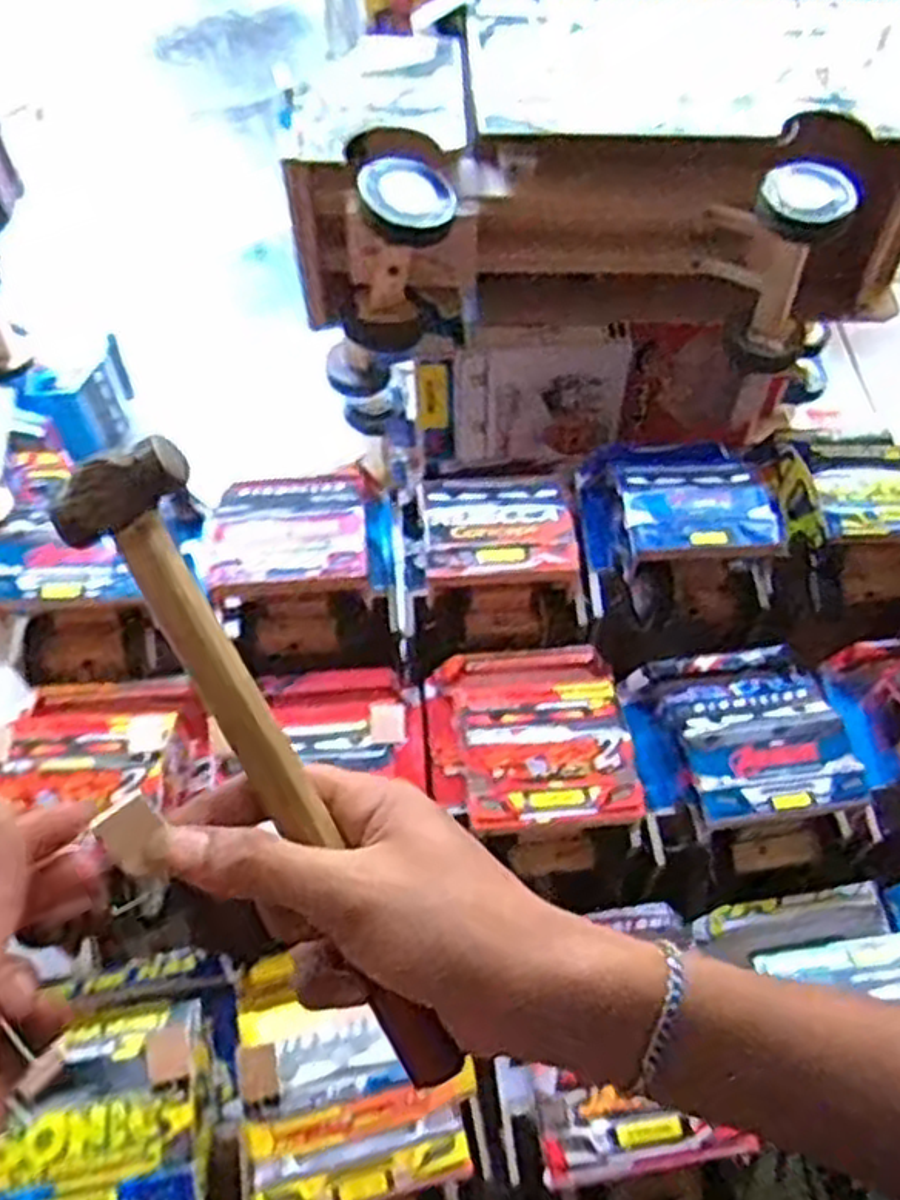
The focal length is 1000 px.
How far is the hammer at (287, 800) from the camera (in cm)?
33.7
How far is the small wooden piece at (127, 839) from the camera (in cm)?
32.7
